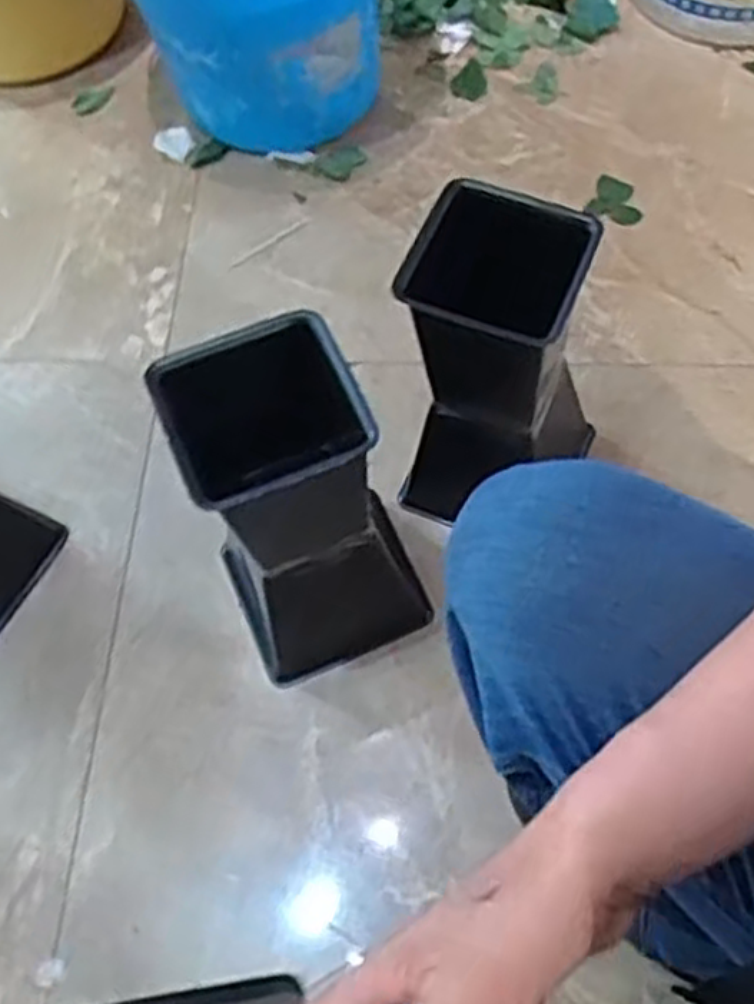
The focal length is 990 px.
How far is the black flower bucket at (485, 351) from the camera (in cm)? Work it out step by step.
Edges: (458, 178), (446, 526)
True size ≈ 28.4 cm
Apparent size = √((458 - 446)² + (526 - 178)²) = 348 px
Depth = focal length · true size / apparent size = 990 · 28.4 / 348 = 80.8 cm
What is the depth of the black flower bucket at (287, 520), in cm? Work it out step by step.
Edges: (230, 330), (358, 658)
True size ≈ 26.6 cm
Apparent size = √((358 - 230)² + (658 - 330)²) = 352 px
Depth = focal length · true size / apparent size = 990 · 26.6 / 352 = 74.8 cm
